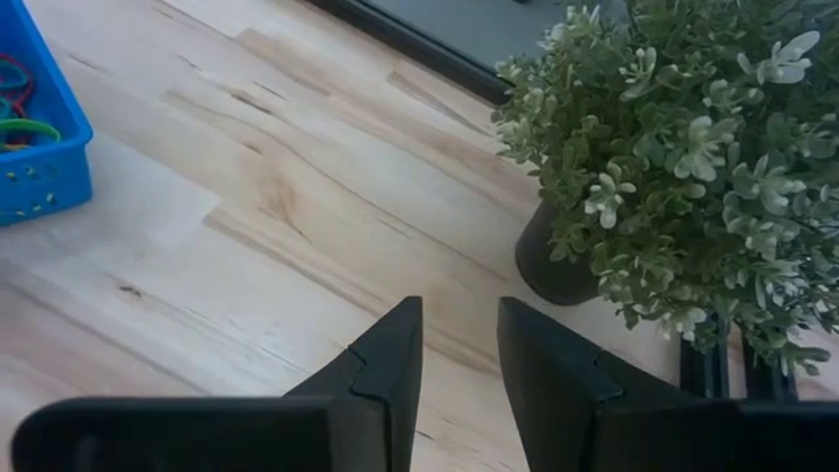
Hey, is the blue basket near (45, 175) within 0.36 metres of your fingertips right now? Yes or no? yes
